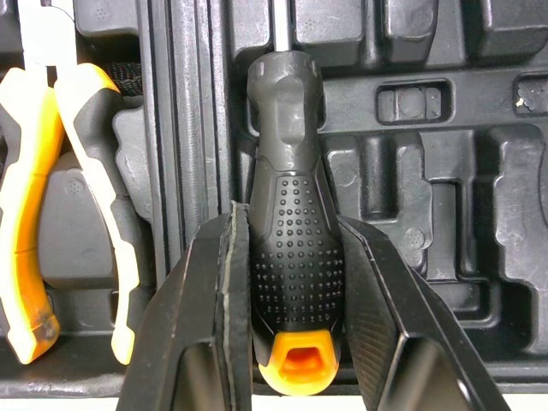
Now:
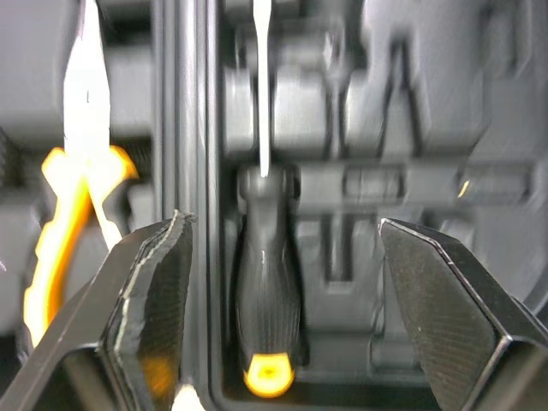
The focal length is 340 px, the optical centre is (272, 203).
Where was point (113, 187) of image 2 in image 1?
[86, 110]
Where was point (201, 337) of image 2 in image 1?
hidden
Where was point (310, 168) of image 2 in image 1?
[335, 87]
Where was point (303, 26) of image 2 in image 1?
out of view
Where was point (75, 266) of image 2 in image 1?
[44, 214]
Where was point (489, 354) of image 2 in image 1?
on the gripper
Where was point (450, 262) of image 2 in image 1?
on the gripper
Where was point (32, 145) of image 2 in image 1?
out of view
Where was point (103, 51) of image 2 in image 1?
out of view
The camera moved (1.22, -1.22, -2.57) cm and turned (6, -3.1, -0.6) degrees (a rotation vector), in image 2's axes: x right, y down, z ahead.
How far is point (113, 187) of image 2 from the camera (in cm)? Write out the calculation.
In image 1: (86, 110)
Lens distortion: small
Without the rotation = (86, 110) rotated by (-6, 3.1, 0.6) degrees = (114, 148)
Disparity in y = 148 - 187 = -39 px
Pixels from centre = 148 - 203 = -55 px
Depth = (focal length · move down - pixels from centre · move ahead) / disparity = (340 · (-1.22) - (-55) · (-2.57)) / (-39) = (-414.8 - 141.35) / (-39) = -556.15 / (-39) = 14.3 cm
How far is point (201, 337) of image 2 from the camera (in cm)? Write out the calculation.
In image 1: hidden, so can't triangulate
Depth by eye ≈ 13.4 cm
